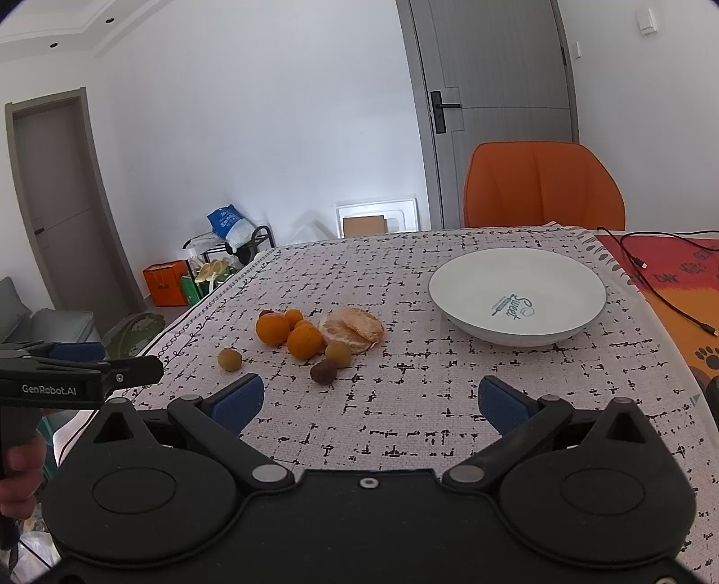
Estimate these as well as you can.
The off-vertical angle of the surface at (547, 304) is 85°.
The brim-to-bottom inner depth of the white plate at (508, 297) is 3.3 centimeters.
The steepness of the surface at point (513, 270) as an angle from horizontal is 34°.
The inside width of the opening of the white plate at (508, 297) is 19.1 centimeters.
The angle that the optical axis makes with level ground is 27°.
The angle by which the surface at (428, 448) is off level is 0°.
